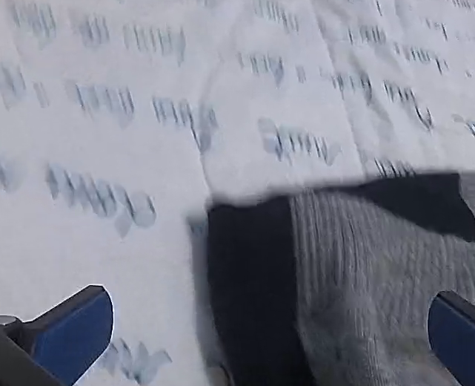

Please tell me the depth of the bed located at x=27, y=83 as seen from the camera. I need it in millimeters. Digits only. 265
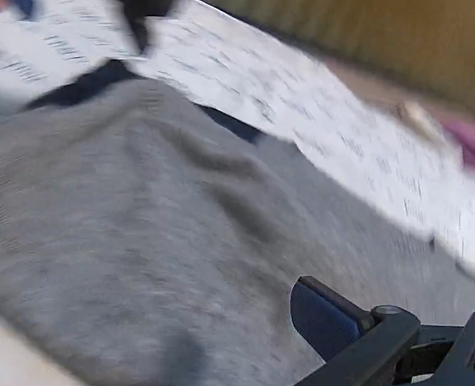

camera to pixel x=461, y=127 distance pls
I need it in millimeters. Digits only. 1063
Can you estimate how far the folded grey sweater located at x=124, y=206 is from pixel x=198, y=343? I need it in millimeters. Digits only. 88
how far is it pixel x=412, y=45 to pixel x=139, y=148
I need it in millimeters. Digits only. 1292
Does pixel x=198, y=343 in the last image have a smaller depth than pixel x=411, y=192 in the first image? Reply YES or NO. YES
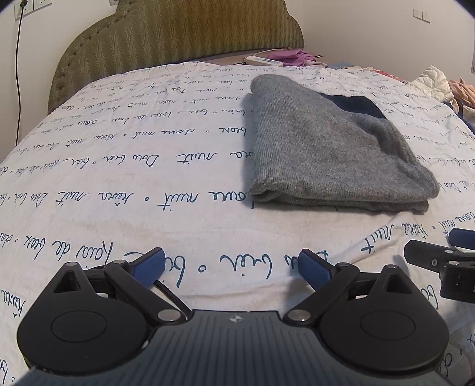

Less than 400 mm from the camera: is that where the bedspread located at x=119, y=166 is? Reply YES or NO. YES
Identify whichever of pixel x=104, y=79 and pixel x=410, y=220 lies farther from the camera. pixel x=104, y=79
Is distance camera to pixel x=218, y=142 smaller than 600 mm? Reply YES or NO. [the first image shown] YES
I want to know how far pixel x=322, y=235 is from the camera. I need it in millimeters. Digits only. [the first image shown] 221
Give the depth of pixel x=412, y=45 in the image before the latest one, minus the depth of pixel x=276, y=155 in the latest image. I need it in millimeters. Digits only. 1145
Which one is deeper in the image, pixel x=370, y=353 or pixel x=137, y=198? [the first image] pixel x=137, y=198
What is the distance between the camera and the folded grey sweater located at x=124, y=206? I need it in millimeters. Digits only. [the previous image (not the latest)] 242
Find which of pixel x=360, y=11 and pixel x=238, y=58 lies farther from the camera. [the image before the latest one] pixel x=360, y=11
